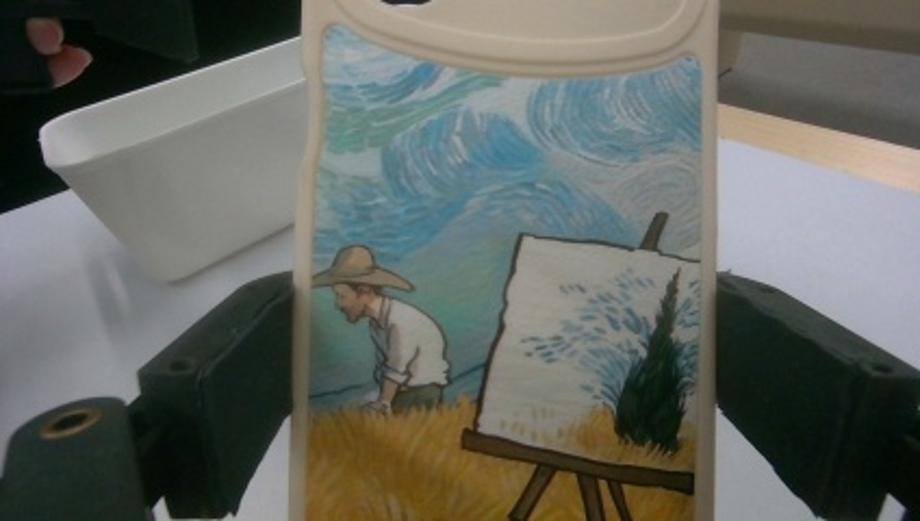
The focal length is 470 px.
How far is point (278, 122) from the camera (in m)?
0.29
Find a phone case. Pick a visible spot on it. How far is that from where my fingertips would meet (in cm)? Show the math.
Where the fingertips would meet: at (496, 287), depth ≈ 11.2 cm
Phone case: at (506, 226), depth ≈ 7.7 cm
Ahead = object depth - fingertip depth = 7.7 - 11.2 = -3.5 cm
Right of the fingertips ≈ -0.1 cm
Down from the fingertips ≈ -1.2 cm
Total distance = sqrt(ahead^2 + right^2 + down^2) = sqrt((-3.5)^2 + (-0.1)^2 + (-1.2)^2) = 3.7 cm
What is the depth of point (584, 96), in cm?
7.8
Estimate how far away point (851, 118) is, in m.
1.59
